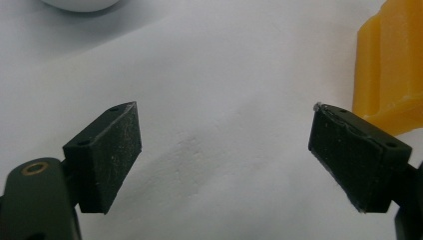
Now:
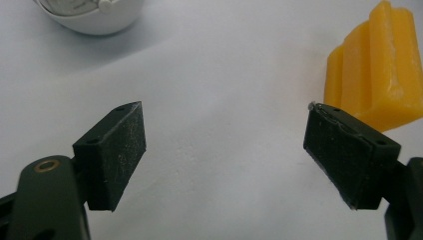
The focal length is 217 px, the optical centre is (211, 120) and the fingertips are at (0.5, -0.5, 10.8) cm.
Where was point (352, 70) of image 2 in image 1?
[395, 42]
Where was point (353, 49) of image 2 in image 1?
[396, 16]
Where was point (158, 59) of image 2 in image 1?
[156, 39]
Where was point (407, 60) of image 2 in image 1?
out of view
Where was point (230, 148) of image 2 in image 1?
[242, 142]
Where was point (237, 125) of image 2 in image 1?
[250, 114]
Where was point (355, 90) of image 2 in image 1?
[401, 67]
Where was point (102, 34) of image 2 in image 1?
[90, 11]
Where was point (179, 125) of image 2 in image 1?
[180, 116]
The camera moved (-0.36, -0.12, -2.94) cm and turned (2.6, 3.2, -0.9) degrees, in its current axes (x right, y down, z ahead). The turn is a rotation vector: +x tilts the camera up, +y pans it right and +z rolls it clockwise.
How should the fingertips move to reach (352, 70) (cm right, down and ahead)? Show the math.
In image 1: (395, 42)
Lens distortion: small
With the camera's turn undone = (395, 42) rotated by (-2.6, -3.2, 0.9) degrees = (374, 59)
Shift in x = 374 - 352 = 22 px
Pixels from centre = 374 - 211 = 163 px
Depth = (focal length * move right - pixels from centre * move ahead) / shift = (217 * (-0.36) - 163 * (-2.94)) / 22 = (-78.12 - (-479.22)) / 22 = 401.1 / 22 = 18.2 cm
Right of the camera = (x - centre x) * depth / focal length = (352 - 211) * 18.2 / 217 = 11.8 cm
Down from the camera = (y - centre y) * depth / focal length = (70 - 120) * 18.2 / 217 = -4.2 cm
From the fingertips = (right, down, depth) - fingertips = (11.8, -4.2, 18.2) - (0.5, -0.5, 10.8) = (11.3, -3.7, 7.4) cm
Between the fingers? no
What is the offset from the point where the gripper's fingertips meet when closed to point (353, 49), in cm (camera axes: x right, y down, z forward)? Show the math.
In image 1: (396, 16)
Lens distortion: small
With the camera's turn undone = (396, 16) rotated by (-2.6, -3.2, 0.9) degrees = (374, 35)
Shift in x = 374 - 353 = 21 px
Pixels from centre = 374 - 211 = 163 px
Depth = (focal length * move right - pixels from centre * move ahead) / shift = (217 * (-0.36) - 163 * (-2.94)) / 21 = (-78.12 - (-479.22)) / 21 = 401.1 / 21 = 19.1 cm
Right of the camera = (x - centre x) * depth / focal length = (353 - 211) * 19.1 / 217 = 12.5 cm
Down from the camera = (y - centre y) * depth / focal length = (49 - 120) * 19.1 / 217 = -6.2 cm
From the fingertips = (right, down, depth) - fingertips = (12.5, -6.2, 19.1) - (0.5, -0.5, 10.8) = (12.0, -5.7, 8.3) cm
Between the fingers? no
